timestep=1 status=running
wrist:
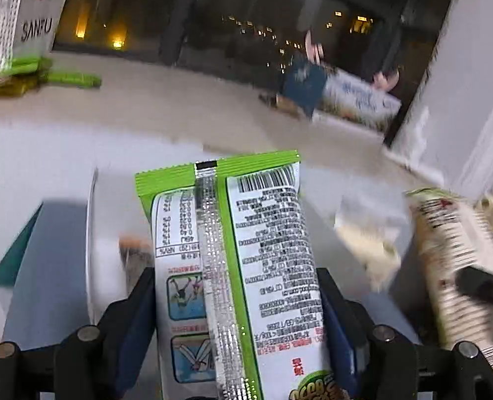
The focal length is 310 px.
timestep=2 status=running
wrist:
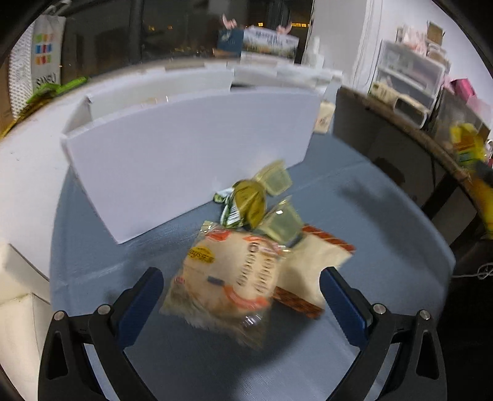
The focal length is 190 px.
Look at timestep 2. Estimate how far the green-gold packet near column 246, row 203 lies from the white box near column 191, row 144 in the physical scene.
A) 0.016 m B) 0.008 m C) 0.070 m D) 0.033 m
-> C) 0.070 m
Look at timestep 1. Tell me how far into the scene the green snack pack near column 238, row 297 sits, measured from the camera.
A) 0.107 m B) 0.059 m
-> A) 0.107 m
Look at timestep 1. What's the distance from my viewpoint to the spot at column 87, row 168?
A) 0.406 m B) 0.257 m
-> A) 0.406 m
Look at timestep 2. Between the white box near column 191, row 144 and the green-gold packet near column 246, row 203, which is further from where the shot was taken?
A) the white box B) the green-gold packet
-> B) the green-gold packet
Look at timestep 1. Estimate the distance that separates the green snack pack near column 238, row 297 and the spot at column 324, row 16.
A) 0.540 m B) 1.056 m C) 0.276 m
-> B) 1.056 m
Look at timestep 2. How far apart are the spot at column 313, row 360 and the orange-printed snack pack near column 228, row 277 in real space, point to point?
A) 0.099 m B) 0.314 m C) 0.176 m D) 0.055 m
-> A) 0.099 m
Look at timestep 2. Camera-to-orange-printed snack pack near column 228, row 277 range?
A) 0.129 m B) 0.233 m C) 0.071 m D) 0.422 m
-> A) 0.129 m
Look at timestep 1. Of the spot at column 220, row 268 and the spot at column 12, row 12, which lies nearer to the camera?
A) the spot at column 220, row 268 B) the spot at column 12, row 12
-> A) the spot at column 220, row 268
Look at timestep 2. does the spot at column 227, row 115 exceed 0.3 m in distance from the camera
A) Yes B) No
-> B) No
